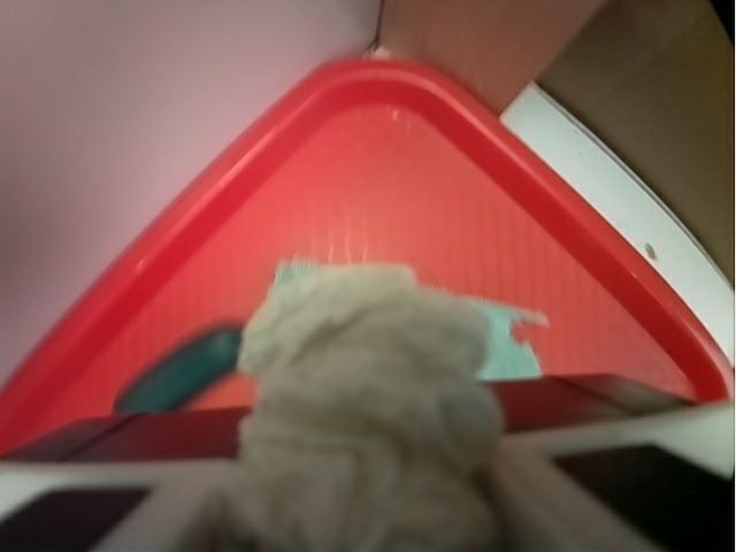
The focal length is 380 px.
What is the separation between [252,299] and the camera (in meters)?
0.18

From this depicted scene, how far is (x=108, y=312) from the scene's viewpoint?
0.17 m

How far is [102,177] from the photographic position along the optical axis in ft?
0.44

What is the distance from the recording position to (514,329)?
7.08 inches

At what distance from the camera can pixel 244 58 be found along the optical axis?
0.456ft

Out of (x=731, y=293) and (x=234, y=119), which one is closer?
(x=234, y=119)

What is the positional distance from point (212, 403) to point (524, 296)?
159 millimetres

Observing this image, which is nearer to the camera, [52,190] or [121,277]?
[52,190]

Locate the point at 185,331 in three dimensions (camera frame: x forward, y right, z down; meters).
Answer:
(0.180, -0.078, 0.024)

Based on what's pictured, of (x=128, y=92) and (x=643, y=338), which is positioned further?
(x=643, y=338)

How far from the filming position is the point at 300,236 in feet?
0.60

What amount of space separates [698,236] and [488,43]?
16.2 cm

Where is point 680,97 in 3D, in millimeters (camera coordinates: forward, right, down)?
(145, 141, -79)

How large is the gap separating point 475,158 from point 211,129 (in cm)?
12.3

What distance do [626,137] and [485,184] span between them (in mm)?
79

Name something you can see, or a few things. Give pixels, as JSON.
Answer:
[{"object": "cloth", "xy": [380, 357]}]

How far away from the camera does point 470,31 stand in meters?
0.14

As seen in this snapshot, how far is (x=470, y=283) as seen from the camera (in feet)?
0.60
